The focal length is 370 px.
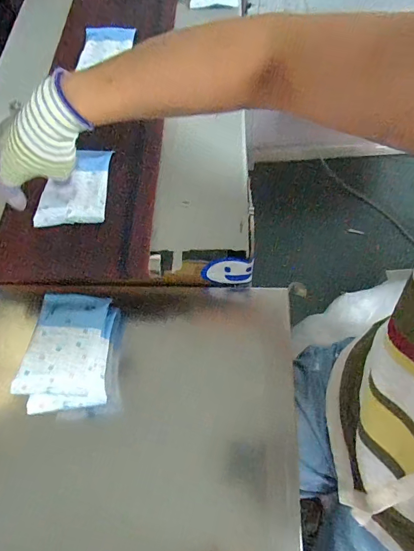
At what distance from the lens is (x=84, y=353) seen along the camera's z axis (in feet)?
1.416

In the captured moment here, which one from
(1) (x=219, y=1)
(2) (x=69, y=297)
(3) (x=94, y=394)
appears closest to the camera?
(3) (x=94, y=394)

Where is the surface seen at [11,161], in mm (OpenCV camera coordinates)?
(-205, -117, 409)

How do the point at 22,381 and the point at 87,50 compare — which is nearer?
the point at 22,381

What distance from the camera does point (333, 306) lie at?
70.0 cm

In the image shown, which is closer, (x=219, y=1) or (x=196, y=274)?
(x=196, y=274)

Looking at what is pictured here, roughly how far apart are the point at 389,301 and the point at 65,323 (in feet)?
1.838

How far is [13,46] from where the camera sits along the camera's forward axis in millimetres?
825

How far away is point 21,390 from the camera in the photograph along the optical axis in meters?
0.416

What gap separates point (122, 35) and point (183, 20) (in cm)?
13.3

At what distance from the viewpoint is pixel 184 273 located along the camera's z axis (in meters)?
0.514

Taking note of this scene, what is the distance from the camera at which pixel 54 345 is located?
0.440 metres

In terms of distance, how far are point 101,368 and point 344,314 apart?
18.19 inches

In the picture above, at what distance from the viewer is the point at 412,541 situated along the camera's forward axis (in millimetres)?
405

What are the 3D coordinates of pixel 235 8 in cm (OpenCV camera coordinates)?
(5.3, -48.1, 71.4)

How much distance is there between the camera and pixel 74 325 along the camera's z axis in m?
0.458

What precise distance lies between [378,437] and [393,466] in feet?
0.116

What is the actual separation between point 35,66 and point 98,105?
632 mm

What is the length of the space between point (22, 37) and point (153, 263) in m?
0.672

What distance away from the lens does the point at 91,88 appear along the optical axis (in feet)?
1.135

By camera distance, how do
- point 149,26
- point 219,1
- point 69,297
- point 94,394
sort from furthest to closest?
point 149,26, point 219,1, point 69,297, point 94,394

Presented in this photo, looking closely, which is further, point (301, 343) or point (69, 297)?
point (301, 343)

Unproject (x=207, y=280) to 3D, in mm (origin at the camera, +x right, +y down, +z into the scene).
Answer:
(1, 11, 525)
